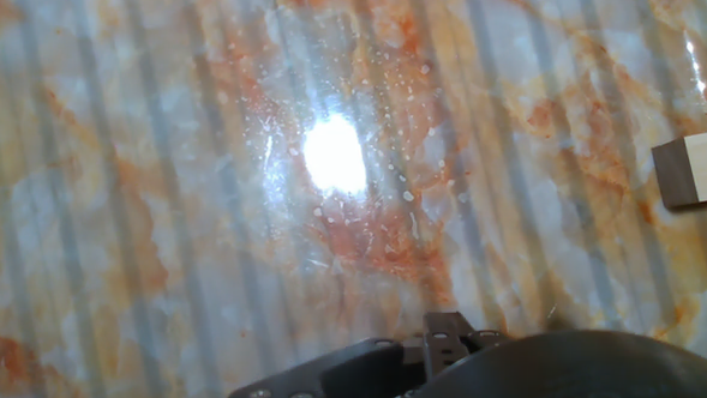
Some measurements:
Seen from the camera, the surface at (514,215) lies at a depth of seventeen inches.
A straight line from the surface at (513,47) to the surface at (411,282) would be eight inches long.
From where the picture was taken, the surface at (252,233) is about seventeen inches away.
